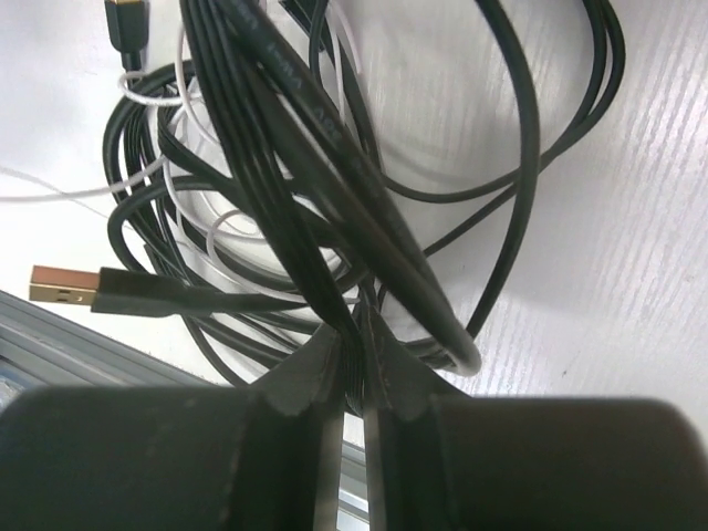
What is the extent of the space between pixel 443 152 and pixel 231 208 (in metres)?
0.10

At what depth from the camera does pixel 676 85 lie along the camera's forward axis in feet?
0.41

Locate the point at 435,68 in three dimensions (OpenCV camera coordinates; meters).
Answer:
(0.026, -0.068, 0.150)

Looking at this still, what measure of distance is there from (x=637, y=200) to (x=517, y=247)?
0.04 meters

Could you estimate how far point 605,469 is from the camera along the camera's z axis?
0.099ft

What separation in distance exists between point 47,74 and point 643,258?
291 millimetres

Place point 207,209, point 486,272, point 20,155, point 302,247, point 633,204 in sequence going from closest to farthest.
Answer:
1. point 302,247
2. point 633,204
3. point 486,272
4. point 207,209
5. point 20,155

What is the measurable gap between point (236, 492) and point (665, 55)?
0.505 ft

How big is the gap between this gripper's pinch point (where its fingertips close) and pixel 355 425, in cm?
10.5

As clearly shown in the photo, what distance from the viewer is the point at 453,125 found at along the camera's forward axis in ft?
0.50

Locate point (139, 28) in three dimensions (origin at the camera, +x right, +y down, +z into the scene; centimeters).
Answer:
(-9.5, -10.2, 18.5)

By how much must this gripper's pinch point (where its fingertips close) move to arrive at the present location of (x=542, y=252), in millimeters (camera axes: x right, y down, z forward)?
(68, -22, 8)

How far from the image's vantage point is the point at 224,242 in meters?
0.22

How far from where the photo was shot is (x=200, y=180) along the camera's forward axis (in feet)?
0.65

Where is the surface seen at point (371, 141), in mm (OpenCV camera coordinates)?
(5, -46, 163)

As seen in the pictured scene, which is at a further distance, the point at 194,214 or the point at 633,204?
the point at 194,214

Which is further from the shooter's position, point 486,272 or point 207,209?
point 207,209

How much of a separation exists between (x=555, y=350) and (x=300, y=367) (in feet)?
0.39

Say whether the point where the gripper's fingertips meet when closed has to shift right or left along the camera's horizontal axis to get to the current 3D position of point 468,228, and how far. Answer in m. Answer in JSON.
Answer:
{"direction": "right", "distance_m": 0.043}

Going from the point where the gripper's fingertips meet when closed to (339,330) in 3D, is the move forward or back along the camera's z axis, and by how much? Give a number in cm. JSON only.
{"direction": "back", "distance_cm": 2.9}

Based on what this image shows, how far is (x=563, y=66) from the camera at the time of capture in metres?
0.13

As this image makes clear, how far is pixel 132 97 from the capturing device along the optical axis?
19.1cm

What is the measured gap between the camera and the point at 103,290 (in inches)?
4.11

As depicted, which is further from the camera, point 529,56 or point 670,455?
point 529,56

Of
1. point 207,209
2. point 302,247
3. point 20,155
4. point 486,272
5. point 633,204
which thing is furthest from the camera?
point 20,155

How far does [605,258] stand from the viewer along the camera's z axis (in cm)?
14.9

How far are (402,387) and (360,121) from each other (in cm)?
11.1
